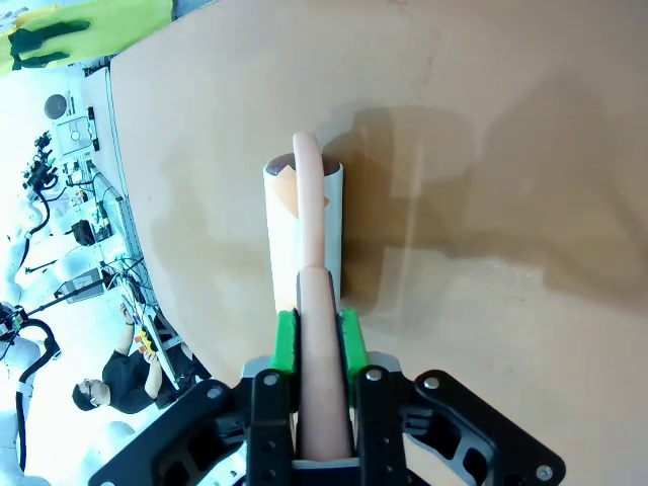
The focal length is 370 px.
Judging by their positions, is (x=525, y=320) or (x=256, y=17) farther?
(x=256, y=17)

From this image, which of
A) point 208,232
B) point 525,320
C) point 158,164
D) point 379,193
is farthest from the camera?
point 158,164

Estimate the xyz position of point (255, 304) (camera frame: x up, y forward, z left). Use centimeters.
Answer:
(-5.5, 36.7, 7.1)

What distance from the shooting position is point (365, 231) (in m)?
0.212

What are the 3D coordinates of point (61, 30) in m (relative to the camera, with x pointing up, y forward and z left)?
(1.356, 1.544, 1.636)

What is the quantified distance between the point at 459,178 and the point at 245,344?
351mm

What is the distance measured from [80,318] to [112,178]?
8.210 feet

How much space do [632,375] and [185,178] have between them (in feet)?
1.451

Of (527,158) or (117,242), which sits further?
(117,242)

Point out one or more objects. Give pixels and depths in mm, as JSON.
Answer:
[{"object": "table", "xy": [506, 151], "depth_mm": 132}, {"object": "roll", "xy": [284, 248], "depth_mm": 212}]

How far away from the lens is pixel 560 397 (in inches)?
5.53

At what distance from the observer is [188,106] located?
1.135ft

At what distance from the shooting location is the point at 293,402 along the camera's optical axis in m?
0.118

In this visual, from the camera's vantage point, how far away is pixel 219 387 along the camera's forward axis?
110 mm

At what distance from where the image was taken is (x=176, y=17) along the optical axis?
6.742ft

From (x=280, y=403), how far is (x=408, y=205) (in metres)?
0.118

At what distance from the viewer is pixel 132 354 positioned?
2372 mm

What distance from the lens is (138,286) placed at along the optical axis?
1.682 m
